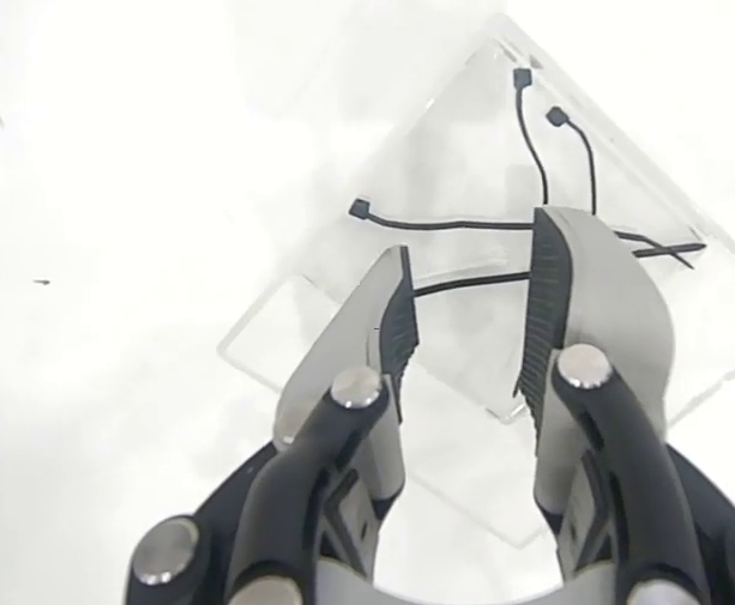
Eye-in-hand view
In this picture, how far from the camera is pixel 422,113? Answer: About 132 mm.
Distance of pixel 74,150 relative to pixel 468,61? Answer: About 105 mm.
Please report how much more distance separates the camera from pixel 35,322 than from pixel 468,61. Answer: About 60 mm.
